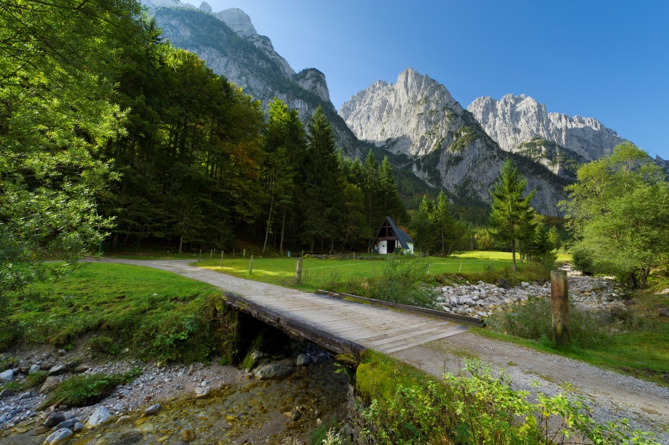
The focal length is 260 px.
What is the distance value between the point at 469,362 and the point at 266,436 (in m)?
3.95

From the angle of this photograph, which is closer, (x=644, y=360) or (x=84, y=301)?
(x=644, y=360)

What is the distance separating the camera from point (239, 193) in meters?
29.7

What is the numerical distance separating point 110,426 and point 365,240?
4423cm

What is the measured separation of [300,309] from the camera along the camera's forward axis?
7.53 m

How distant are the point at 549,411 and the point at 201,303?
8.52m

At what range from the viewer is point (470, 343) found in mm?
5148

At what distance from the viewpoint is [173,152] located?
25.9m

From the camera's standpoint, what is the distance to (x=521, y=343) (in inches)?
208

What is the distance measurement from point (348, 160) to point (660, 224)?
151ft

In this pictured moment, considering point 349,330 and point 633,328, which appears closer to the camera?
point 349,330

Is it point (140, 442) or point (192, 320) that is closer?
point (140, 442)

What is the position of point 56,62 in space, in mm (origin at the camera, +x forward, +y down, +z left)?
(4887, -2982, 5181)

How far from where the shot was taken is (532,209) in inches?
1045

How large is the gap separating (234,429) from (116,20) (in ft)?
26.1

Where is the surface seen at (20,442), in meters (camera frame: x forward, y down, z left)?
(4.35, 3.65, 5.22)

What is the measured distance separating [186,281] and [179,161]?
19007 mm

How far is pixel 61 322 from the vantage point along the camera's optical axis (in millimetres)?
5746

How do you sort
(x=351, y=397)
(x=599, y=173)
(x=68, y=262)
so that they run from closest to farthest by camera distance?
1. (x=351, y=397)
2. (x=68, y=262)
3. (x=599, y=173)

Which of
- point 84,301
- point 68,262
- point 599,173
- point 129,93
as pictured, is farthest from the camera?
point 599,173

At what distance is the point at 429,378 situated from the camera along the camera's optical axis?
11.5 ft

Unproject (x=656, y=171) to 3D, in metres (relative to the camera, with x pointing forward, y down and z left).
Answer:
(23.61, -4.58, -28.98)

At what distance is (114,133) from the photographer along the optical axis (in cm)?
879
